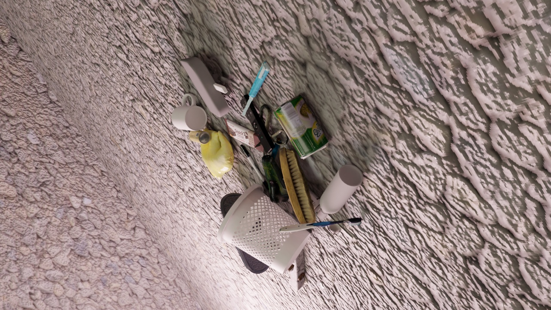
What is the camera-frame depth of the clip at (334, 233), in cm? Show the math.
Opposite edges: (312, 230), (356, 230)
Physical size parallel to the image plane ≈ 10.8 cm
Size in the image = 356 - 312 = 44 px
Focal length ≈ 390 px
Distance from the camera = focal length · physical size / size in the image = 390 · 10.8 / 44 = 95.7 cm
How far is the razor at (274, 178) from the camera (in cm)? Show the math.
Opposite edges: (267, 154), (280, 202)
Physical size parallel to the image plane ≈ 12.7 cm
Size in the image = √((280 - 267)² + (202 - 154)²) = 50 px
Distance from the camera = focal length · physical size / size in the image = 390 · 12.7 / 50 = 99.1 cm
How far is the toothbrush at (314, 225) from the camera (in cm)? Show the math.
Opposite edges: (278, 230), (361, 220)
Physical size parallel to the image plane ≈ 18.9 cm
Size in the image = √((361 - 278)² + (230 - 220)²) = 84 px
Distance from the camera = focal length · physical size / size in the image = 390 · 18.9 / 84 = 87.7 cm
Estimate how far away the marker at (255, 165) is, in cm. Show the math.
Opposite edges: (241, 144), (268, 189)
Physical size parallel to the image plane ≈ 15.0 cm
Size in the image = √((268 - 241)² + (189 - 144)²) = 52 px
Distance from the camera = focal length · physical size / size in the image = 390 · 15.0 / 52 = 112.5 cm
